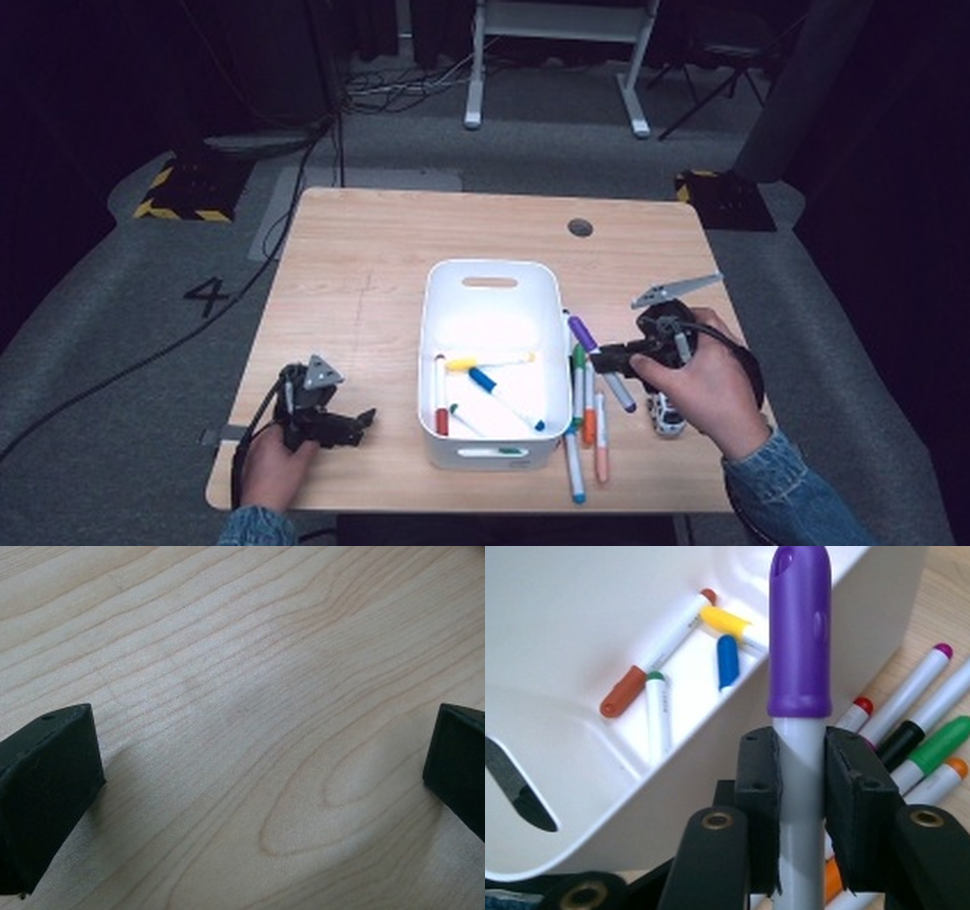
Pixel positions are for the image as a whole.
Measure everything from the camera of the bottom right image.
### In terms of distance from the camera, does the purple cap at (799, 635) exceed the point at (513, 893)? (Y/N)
N

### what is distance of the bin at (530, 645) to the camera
It's 26 cm away.

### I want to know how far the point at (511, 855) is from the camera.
About 15 cm.

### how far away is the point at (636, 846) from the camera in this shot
Close to 15 cm.

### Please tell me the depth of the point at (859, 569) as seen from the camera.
The point at (859, 569) sits about 13 cm away.

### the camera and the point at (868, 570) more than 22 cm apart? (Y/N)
N

